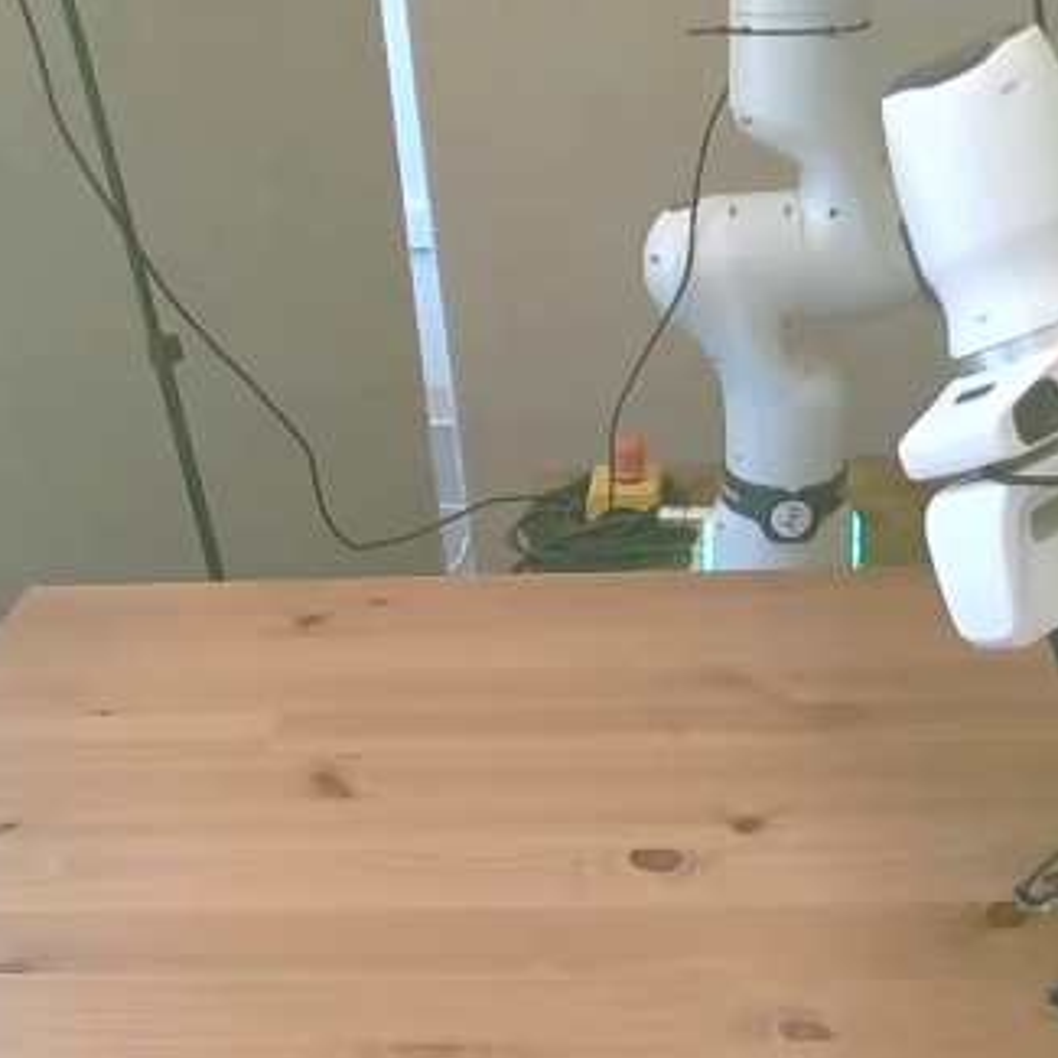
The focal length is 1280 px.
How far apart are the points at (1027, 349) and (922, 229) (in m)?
0.073
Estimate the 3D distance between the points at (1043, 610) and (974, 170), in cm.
19.1
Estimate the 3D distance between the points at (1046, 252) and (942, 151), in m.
0.063
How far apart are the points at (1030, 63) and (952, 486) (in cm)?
18.0
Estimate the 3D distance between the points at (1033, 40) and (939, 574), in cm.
23.2
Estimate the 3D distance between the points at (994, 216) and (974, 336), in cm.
5.2
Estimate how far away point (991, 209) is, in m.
0.552
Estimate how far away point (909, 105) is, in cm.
56.3
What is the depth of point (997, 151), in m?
0.545
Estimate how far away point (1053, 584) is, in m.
0.568
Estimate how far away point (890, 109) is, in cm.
57.7
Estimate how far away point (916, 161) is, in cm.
56.6
